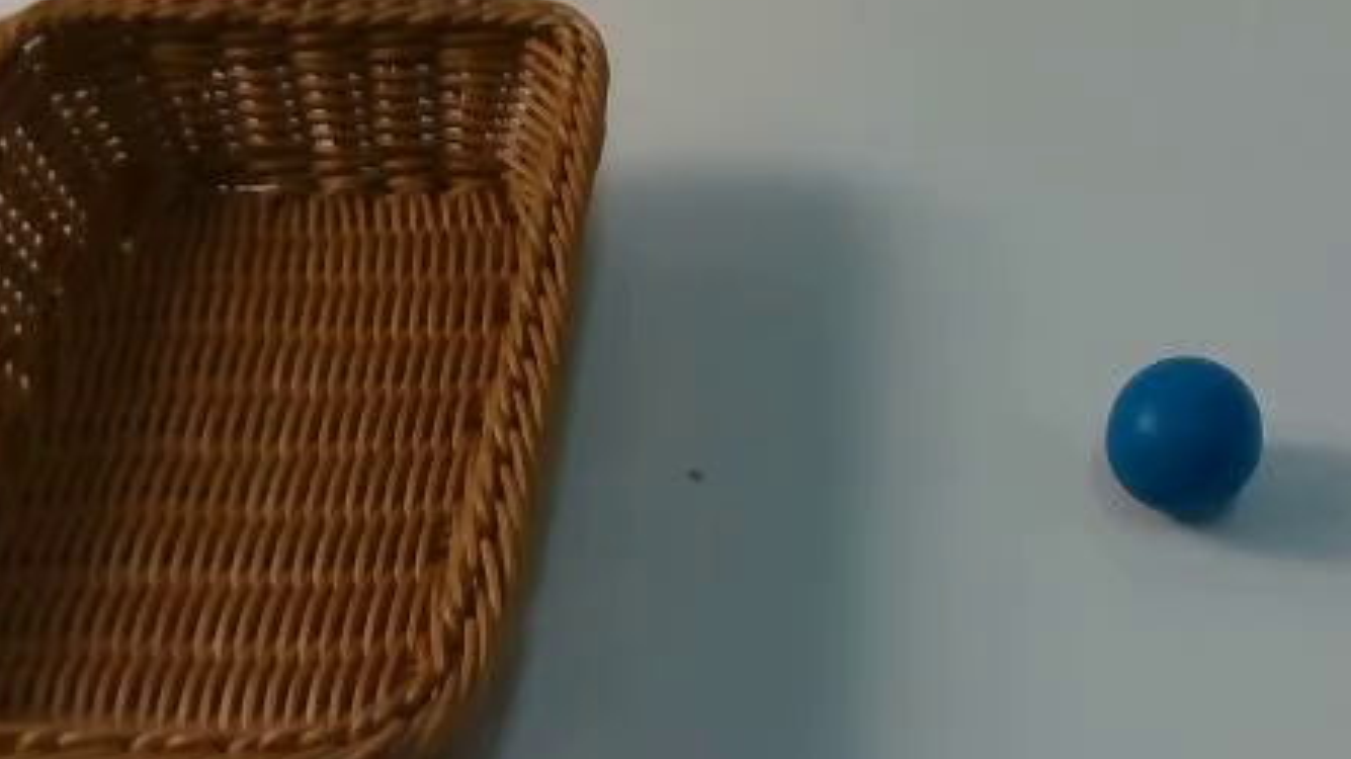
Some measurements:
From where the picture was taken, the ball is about 496 millimeters away.
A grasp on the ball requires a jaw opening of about 44 millimeters.
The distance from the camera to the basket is 544 millimeters.
